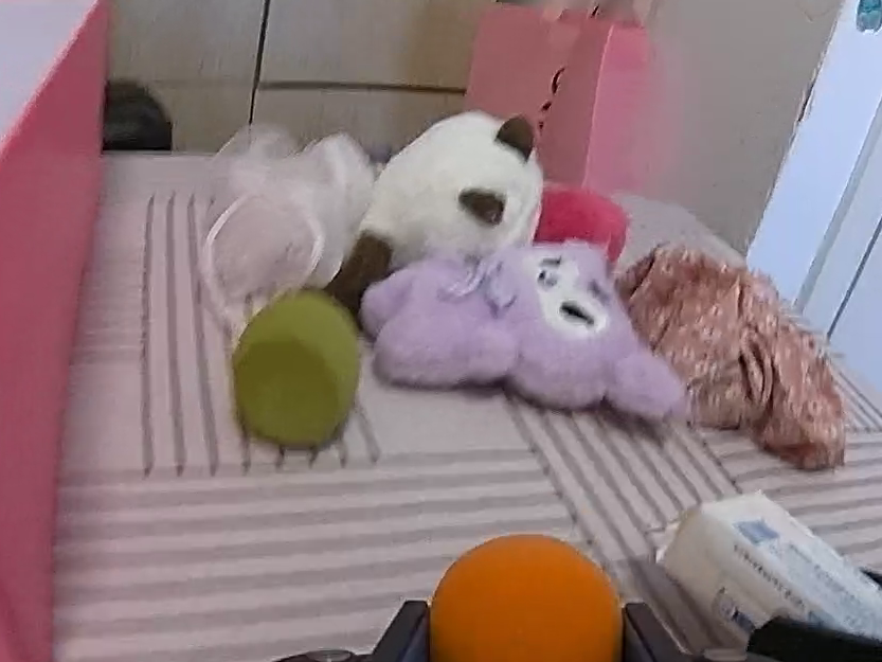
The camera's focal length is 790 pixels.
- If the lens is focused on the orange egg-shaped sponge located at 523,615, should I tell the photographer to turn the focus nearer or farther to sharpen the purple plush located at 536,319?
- farther
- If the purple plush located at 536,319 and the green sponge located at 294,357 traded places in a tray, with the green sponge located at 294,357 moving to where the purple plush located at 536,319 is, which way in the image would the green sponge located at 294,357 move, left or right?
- right
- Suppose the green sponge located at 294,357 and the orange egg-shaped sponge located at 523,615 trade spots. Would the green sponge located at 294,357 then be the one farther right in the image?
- yes
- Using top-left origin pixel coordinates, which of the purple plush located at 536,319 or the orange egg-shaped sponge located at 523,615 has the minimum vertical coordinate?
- the purple plush
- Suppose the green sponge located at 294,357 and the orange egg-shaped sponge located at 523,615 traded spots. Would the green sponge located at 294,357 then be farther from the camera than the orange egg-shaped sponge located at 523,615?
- no
